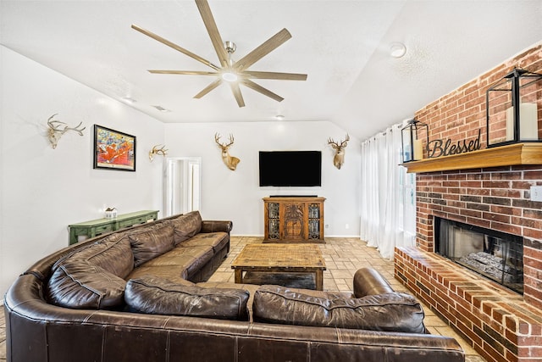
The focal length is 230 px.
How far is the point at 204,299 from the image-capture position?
1.12 m

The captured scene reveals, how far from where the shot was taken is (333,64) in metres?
2.64

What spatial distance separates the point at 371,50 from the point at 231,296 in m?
2.57

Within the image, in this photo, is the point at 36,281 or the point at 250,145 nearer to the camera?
the point at 36,281

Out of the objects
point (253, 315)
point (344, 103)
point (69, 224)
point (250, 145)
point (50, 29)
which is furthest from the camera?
point (250, 145)

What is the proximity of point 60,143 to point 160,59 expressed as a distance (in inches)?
72.0

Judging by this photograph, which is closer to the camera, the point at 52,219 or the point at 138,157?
the point at 52,219

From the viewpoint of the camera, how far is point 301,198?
4.82 m

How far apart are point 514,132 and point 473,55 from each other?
0.83 meters

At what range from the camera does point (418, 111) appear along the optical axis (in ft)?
10.1

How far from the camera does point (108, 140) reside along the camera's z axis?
149 inches

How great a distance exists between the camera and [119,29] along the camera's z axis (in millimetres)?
2125

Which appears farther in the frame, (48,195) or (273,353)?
(48,195)

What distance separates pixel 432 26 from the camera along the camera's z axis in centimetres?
184

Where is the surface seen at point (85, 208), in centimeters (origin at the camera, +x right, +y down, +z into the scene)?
(-274, 41, 338)

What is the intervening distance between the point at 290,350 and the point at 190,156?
17.1 ft

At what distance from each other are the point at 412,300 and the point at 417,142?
7.36ft

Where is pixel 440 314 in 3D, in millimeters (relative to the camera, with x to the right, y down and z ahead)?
(1618, 1267, 2176)

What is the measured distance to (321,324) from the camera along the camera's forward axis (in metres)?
1.02

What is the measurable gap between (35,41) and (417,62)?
3.89 m

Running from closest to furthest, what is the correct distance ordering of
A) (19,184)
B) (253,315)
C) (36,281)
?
(253,315)
(36,281)
(19,184)

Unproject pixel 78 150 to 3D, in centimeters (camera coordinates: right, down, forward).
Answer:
(-277, -44, 329)

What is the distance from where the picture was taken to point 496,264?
2.07 m
